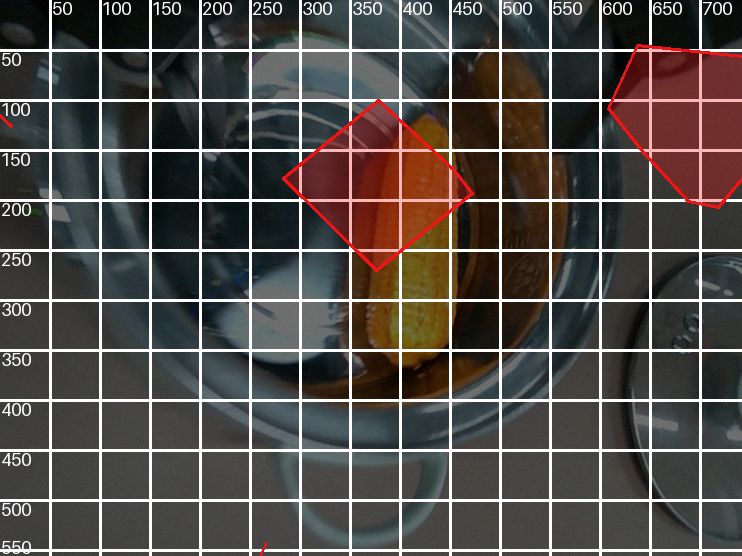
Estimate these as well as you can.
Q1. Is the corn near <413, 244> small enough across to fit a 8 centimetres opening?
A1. Yes

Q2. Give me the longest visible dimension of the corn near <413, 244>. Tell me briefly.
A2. The true length of the corn near <413, 244>, not its pixel size, is 13 centimetres.

